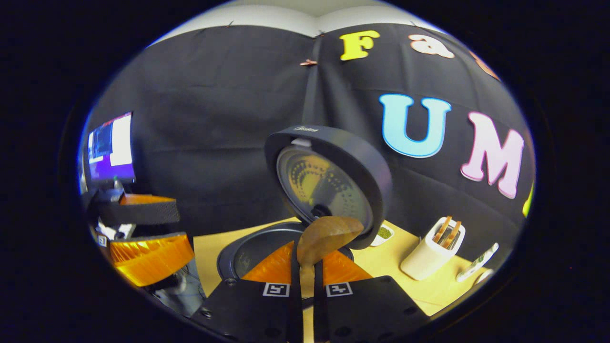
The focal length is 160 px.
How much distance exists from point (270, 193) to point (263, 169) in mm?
214

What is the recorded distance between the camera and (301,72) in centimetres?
81.6

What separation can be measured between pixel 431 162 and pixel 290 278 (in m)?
0.700

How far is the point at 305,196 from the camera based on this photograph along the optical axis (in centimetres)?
31.6

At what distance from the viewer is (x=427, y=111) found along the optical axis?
0.450 meters

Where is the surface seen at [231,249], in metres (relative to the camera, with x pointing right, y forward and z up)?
(-0.157, 0.263, -0.175)

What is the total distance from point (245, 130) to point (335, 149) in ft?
3.572

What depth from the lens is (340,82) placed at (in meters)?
0.681

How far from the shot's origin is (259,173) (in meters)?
1.171

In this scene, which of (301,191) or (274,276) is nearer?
(274,276)

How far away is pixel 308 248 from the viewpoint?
0.098 meters

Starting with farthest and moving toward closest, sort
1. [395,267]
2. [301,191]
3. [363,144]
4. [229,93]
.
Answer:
[229,93], [395,267], [301,191], [363,144]

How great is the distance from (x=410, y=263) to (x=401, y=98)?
0.742 metres

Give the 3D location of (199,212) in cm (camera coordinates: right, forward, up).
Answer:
(-82.3, 95.2, -31.6)

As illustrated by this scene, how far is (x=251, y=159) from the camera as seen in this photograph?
1169 millimetres

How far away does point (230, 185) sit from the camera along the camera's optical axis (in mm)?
1117

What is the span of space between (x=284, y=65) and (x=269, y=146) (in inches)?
41.67

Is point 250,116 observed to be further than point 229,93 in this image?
Yes

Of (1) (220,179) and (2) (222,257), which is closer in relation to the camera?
(2) (222,257)

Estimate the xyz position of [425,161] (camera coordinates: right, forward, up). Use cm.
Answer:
(51.4, 51.6, 7.0)

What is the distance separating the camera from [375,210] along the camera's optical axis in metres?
0.160

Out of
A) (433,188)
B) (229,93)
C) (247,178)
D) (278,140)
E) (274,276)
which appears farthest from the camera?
(247,178)

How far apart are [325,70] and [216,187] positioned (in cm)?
117.4
